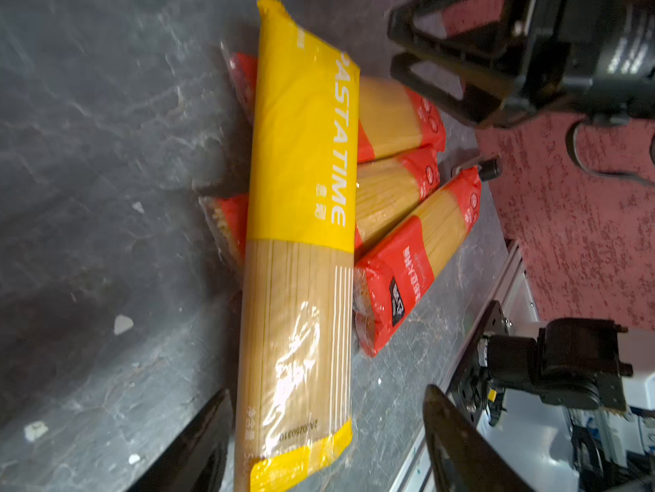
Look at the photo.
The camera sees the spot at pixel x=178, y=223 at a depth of 0.17 meters.
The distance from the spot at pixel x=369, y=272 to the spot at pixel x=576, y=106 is 0.16 meters.
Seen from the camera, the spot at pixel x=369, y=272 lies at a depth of 0.22 meters.
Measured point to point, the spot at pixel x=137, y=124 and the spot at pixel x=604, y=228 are 0.71 meters apart.
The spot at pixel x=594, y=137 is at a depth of 0.47 meters.
